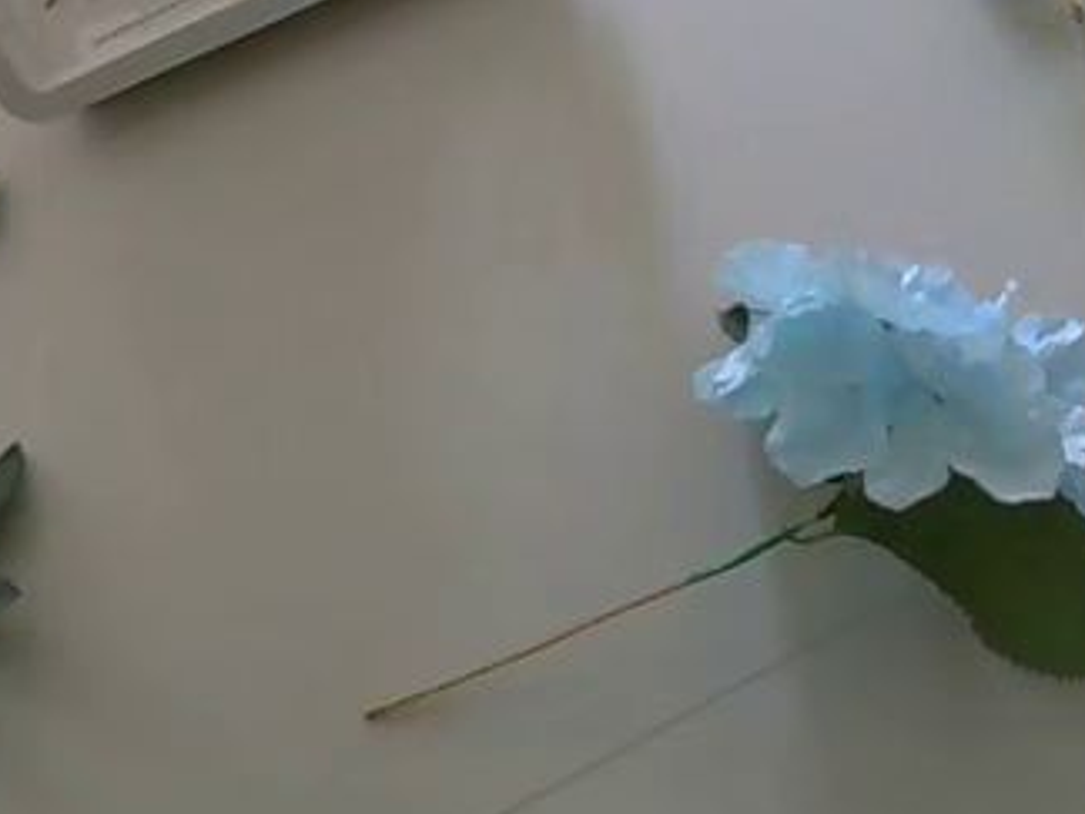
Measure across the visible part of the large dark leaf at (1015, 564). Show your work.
True span ≈ 5.3 cm
Edges: (971, 623), (1064, 501)
Apparent span = √((1064 - 971)² + (623 - 501)²) = 153 px
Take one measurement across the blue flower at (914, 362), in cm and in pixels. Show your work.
True span ≈ 8.6 cm
Edges: (881, 505), (936, 270)
Apparent span = √((936 - 881)² + (505 - 270)²) = 241 px
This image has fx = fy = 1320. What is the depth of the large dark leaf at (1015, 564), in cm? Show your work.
Distance from the camera = focal length · true span / apparent span = 1320 · 5.3 / 153 = 45.7 cm
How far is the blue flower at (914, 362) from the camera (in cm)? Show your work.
Distance from the camera = focal length · true span / apparent span = 1320 · 8.6 / 241 = 47.1 cm
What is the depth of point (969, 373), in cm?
42.3
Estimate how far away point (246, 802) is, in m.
0.52
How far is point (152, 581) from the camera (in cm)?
58.9
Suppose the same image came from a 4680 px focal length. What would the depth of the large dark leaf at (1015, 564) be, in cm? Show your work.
Distance from the camera = focal length · true span / apparent span = 4680 · 5.3 / 153 = 162.1 cm
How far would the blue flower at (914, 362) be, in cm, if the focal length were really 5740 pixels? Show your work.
Distance from the camera = focal length · true span / apparent span = 5740 · 8.6 / 241 = 204.8 cm
